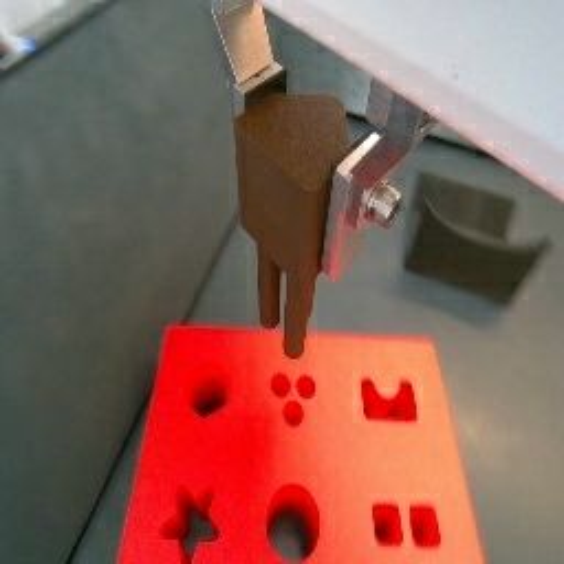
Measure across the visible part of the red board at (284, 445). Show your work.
True size ~ 22.7 cm
Opposite edges: (144, 445), (454, 445)
Size in the image = 454 - 144 = 310 px
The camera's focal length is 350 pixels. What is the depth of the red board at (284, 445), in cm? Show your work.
Distance = focal length * true size / size in the image = 350 * 22.7 / 310 = 25.6 cm
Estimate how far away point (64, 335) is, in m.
0.27
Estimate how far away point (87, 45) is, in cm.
32.1
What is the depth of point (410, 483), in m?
0.24
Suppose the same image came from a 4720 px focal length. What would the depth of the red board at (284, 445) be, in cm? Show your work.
Distance = focal length * true size / size in the image = 4720 * 22.7 / 310 = 345.6 cm
